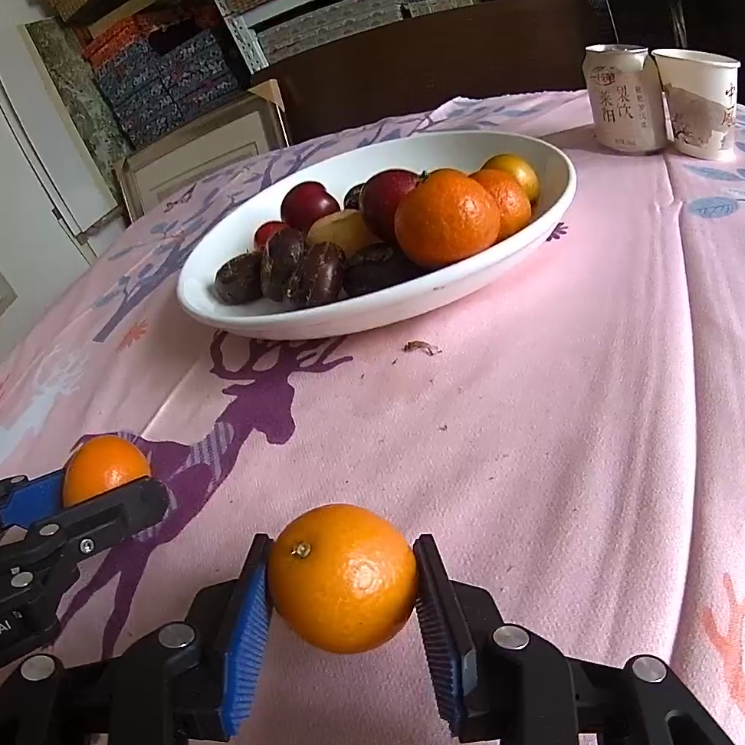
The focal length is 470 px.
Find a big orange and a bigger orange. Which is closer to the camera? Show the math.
Big orange: pixel (340, 569), depth ≈ 9.9 cm
Bigger orange: pixel (447, 219), depth ≈ 16.7 cm
Compare the depths: 9.9 < 16.7
Answer: big orange
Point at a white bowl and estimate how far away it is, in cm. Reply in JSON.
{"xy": [459, 150], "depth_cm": 31.1}
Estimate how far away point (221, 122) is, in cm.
108.1
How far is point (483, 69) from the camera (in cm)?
82.3
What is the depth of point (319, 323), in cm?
19.4
